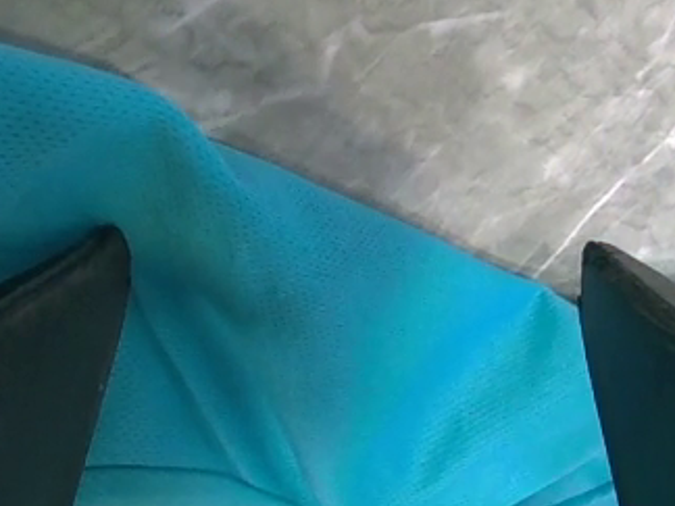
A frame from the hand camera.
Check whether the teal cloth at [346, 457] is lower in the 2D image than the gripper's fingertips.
Yes.
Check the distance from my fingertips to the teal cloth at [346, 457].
Estimated at 3.0 in.
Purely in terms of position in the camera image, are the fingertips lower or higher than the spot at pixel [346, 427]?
In the camera image, the fingertips appear higher than the spot at pixel [346, 427].
